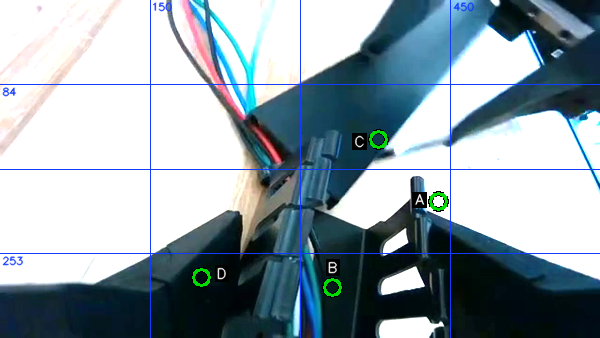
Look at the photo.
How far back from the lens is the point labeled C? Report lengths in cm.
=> Approx. 14.9 centimeters.
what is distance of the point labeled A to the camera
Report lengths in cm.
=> Approx. 17.3 centimeters.
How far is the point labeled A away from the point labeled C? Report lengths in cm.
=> Approx. 5.8 centimeters.
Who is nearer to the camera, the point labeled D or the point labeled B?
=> The point labeled D.
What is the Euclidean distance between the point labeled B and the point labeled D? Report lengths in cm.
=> Approx. 5.7 centimeters.
